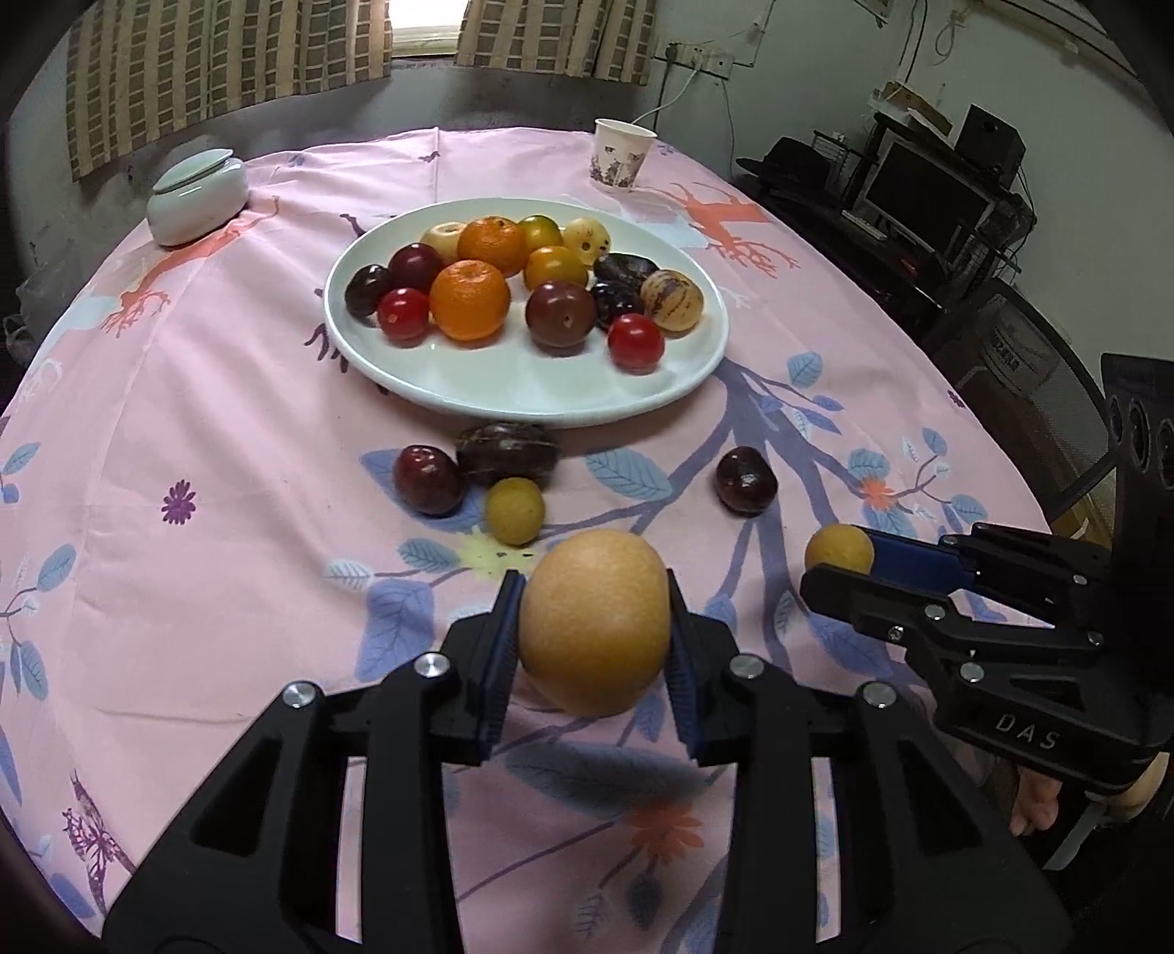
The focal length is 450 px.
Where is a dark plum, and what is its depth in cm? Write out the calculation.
Pixel: (747, 479)
Endpoints: (722, 455), (766, 510)
Span in pixels = sqrt((766 - 722)**2 + (510 - 455)**2) = 70 px
True span ~ 3.5 cm
Distance = focal length * true span / span in pixels = 450 * 3.5 / 70 = 22.5 cm
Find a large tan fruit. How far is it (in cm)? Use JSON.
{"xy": [595, 624], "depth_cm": 8.9}
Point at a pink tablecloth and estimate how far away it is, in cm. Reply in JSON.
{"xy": [221, 588], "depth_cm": 14.4}
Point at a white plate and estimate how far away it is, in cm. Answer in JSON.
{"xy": [514, 390], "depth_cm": 23.5}
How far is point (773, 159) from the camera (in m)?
1.03
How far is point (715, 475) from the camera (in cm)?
23.2
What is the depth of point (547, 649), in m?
0.09
